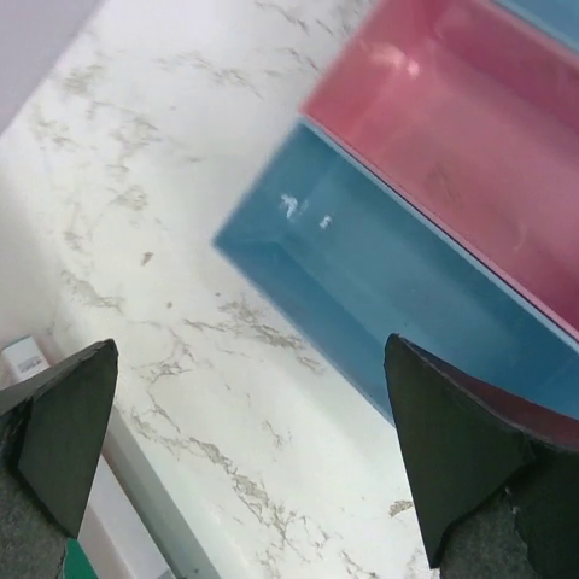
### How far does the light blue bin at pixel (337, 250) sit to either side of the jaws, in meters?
0.051 m right

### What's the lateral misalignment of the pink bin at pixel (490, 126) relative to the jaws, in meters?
0.122 m right

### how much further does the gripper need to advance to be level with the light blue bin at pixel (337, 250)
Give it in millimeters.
115 mm

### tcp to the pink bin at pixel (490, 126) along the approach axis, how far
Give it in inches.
5.4 in

